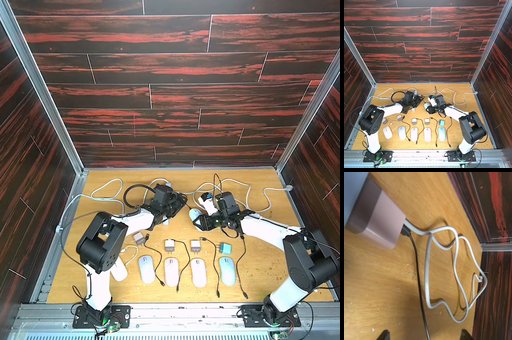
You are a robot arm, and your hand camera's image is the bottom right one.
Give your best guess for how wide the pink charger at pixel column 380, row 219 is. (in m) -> 0.047 metres
